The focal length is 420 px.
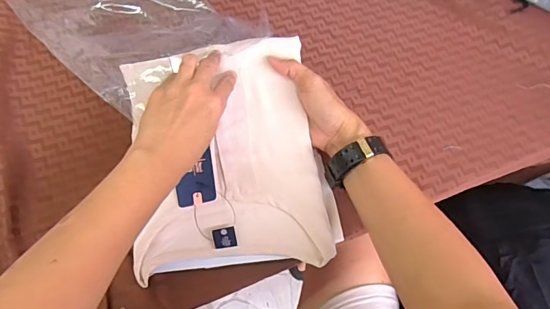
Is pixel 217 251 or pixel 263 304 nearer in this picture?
pixel 217 251

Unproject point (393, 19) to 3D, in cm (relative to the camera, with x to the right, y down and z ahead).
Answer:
(18.1, -20.6, 63.4)

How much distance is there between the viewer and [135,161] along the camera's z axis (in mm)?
364

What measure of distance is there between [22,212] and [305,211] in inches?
12.53

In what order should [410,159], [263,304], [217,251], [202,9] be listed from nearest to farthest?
[217,251] < [410,159] < [202,9] < [263,304]

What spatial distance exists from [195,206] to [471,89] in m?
0.411

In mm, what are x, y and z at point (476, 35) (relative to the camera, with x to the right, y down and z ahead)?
(301, -178, 623)

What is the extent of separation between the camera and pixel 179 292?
45.9cm

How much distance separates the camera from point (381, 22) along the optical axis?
63.0 centimetres

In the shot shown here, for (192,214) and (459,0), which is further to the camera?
(459,0)

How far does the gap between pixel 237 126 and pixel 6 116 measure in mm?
289

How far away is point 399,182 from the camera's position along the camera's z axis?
41.9 cm

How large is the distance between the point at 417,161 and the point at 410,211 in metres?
0.156

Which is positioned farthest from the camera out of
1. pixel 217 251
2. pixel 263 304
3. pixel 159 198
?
pixel 263 304

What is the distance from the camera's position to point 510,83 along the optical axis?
59.5 centimetres

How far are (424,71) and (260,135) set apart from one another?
10.72 inches

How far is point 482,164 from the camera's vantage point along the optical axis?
538mm

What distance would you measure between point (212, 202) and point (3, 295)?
0.236 metres

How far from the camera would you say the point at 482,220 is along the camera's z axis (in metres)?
0.561

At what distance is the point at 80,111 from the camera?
540mm

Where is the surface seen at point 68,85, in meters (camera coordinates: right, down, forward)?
(-0.276, -0.092, 0.556)

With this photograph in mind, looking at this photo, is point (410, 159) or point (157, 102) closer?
point (157, 102)

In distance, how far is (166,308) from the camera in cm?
45.4
